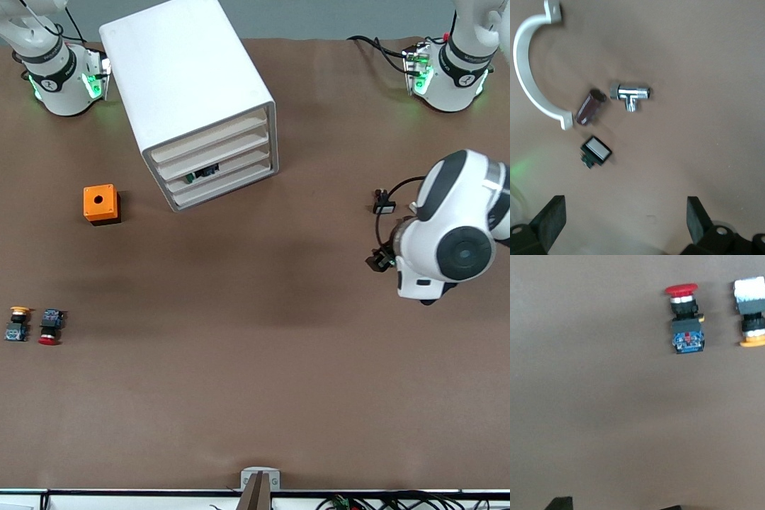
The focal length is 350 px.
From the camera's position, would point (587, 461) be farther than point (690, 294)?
Yes

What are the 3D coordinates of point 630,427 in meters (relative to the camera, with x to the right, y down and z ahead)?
(-0.007, 0.060, 0.483)

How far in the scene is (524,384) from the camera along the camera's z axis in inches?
19.56

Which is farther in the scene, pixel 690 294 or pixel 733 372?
pixel 733 372

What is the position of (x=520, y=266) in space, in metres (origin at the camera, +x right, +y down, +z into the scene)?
(-0.138, -0.140, 0.449)

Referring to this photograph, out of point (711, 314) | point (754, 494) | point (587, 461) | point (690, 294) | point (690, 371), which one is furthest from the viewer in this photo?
point (587, 461)

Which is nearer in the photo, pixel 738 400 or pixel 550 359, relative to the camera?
pixel 738 400

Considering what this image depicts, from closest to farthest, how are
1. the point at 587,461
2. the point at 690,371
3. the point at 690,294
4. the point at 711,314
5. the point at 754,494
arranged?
the point at 690,294 < the point at 711,314 < the point at 690,371 < the point at 754,494 < the point at 587,461

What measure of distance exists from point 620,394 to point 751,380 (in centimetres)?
17.0

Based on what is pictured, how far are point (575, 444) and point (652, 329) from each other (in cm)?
19.5

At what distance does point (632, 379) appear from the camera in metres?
0.461

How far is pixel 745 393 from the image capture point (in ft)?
1.425

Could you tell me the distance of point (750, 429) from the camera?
0.447 meters

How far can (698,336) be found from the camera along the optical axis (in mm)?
400

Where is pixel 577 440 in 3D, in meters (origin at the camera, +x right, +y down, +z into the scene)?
(-0.079, 0.079, 0.505)

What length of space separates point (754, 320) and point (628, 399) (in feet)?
0.626

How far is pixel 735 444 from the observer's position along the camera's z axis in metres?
0.458

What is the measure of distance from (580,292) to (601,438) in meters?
0.194

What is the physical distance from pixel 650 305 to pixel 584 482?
0.271 m

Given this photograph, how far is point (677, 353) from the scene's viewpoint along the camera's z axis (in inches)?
17.25

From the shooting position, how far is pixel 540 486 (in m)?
0.541

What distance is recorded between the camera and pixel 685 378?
17.55 inches

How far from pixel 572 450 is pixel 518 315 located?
0.192 m
